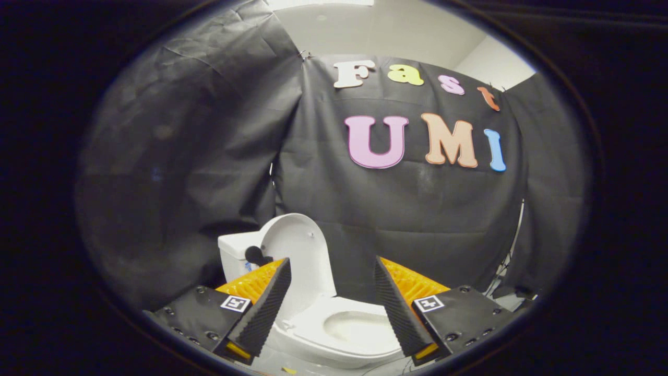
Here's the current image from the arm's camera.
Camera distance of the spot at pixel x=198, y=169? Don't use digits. Forty-two centimetres.
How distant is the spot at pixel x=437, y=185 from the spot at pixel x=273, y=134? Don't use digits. Eighty-one centimetres.
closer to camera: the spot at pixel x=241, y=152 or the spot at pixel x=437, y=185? The spot at pixel x=241, y=152.
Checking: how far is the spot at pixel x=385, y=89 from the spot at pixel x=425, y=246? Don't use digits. Ninety-six centimetres.
